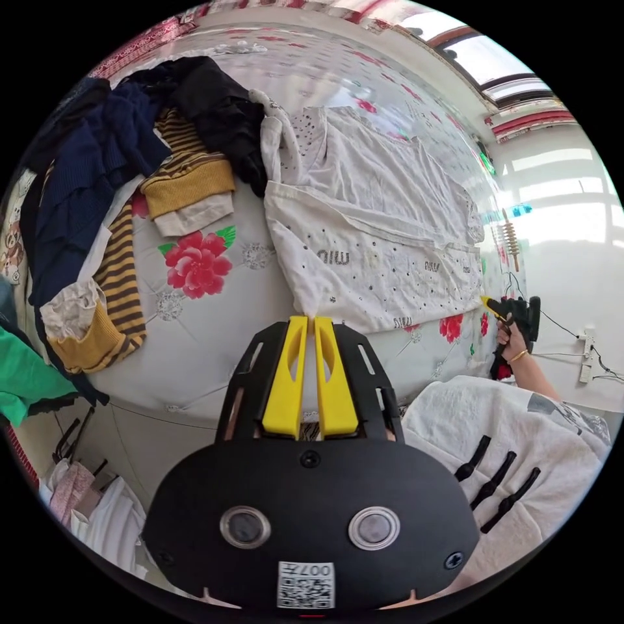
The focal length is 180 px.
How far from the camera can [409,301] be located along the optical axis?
0.315 metres

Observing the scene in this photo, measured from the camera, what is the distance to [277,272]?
236 mm

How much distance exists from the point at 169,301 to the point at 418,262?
428 mm

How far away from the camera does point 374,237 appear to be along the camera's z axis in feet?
0.924

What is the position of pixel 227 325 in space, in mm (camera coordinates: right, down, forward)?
(-109, 9, 215)

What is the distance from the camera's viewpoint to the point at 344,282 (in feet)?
0.880

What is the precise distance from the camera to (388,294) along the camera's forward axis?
0.965 ft

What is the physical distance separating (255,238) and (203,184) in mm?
107

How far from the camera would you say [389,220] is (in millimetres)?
288

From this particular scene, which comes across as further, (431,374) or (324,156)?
(431,374)

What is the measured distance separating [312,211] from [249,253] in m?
0.111

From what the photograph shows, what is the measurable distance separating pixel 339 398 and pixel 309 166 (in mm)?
319

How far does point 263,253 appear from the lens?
22.9cm

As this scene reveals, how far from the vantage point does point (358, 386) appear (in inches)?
2.98

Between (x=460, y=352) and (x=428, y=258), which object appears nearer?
(x=428, y=258)

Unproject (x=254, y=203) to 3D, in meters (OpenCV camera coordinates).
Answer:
(-0.083, -0.160, 0.219)

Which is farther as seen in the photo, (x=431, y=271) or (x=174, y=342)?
(x=431, y=271)

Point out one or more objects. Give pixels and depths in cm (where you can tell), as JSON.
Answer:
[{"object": "studded white cotton t-shirt", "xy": [370, 220], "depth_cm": 27.5}, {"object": "dark navy knitted garment", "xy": [66, 168]}, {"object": "crumpled black garment", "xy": [214, 109]}, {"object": "bright green cloth", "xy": [26, 383]}]
